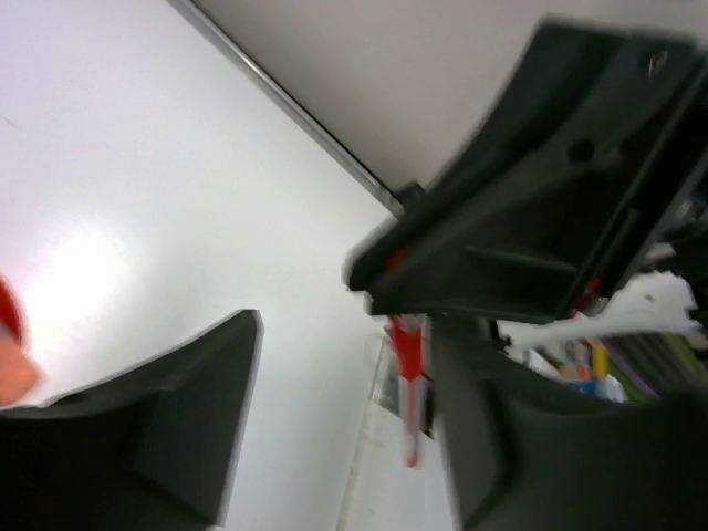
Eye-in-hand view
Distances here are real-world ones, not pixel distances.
Say how far the spot at pixel x=427, y=314 is from the spot at pixel x=302, y=165.
About 20.2 inches.
Say how far the spot at pixel x=28, y=331 is from the spot at pixel x=531, y=386.
About 15.7 inches.
Say how far the spot at pixel x=193, y=114 is from the spot at pixel x=202, y=366.
About 19.5 inches.
The spot at pixel x=202, y=366 and the spot at pixel x=427, y=314: which of them is farther from the lens?
The spot at pixel x=427, y=314.
What depth does the camera see the spot at pixel x=453, y=368 at?
About 4.4 inches.
Depth reading at the spot at pixel x=193, y=114?
About 20.5 inches.
